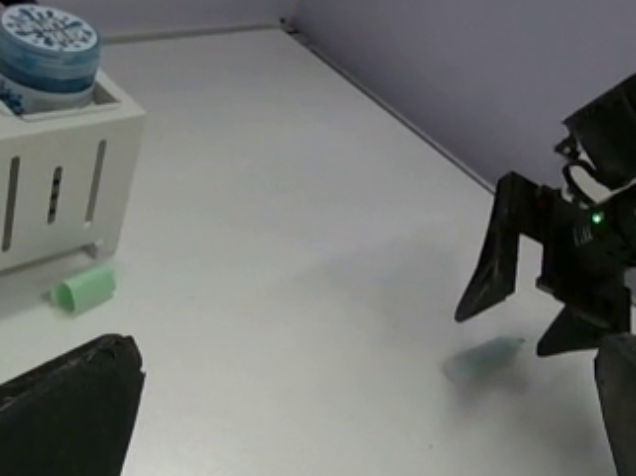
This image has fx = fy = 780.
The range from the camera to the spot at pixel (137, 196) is 68.3 cm.
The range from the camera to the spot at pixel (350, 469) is 53.0 cm.
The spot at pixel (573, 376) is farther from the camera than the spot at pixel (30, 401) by 57.6 cm.
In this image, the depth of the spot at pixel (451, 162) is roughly 92.2 cm.
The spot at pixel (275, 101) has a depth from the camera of 89.3 cm.
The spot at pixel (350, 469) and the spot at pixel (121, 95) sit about 30.3 cm from each other.
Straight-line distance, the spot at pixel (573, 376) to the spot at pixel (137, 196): 42.1 cm.
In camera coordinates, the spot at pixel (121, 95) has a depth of 55.2 cm.
